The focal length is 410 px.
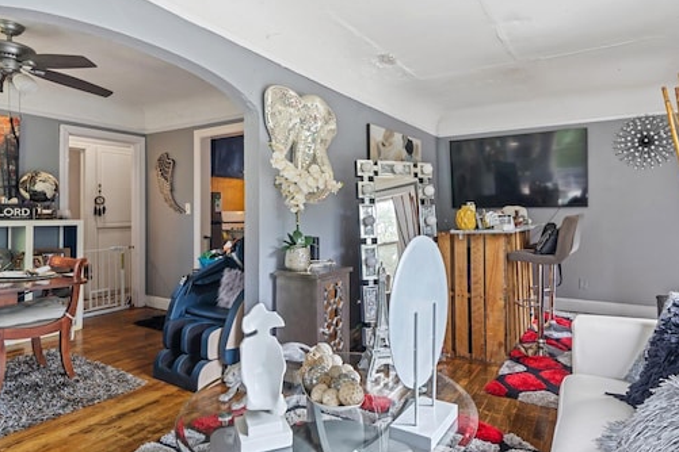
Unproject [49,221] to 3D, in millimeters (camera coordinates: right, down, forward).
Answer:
(-2813, -45, 4133)

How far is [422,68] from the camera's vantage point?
3.69m

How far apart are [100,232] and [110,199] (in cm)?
48

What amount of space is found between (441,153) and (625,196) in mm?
2214

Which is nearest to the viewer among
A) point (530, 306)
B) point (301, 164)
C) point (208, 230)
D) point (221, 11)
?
point (221, 11)

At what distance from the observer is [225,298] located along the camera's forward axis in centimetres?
330

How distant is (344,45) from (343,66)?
302 mm

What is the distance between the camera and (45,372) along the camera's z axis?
3.17 m

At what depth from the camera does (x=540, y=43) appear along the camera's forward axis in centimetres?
311

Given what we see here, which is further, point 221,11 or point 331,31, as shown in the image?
point 331,31

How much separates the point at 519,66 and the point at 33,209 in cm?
481

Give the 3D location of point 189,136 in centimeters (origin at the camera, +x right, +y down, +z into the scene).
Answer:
(-174, -105, 486)

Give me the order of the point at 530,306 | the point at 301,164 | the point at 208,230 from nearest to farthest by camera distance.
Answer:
the point at 301,164, the point at 530,306, the point at 208,230

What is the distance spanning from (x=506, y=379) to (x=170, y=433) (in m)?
2.18

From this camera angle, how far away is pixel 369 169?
11.0 ft

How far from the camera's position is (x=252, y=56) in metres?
2.67

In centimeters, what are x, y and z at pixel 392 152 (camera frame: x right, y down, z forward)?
(57, -78, 428)

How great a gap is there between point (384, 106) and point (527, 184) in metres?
2.06

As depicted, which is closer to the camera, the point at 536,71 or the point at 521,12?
the point at 521,12

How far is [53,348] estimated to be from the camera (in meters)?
3.80

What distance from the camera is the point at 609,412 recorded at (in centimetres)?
141

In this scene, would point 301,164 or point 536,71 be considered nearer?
point 301,164

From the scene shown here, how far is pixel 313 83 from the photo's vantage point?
3.21 meters
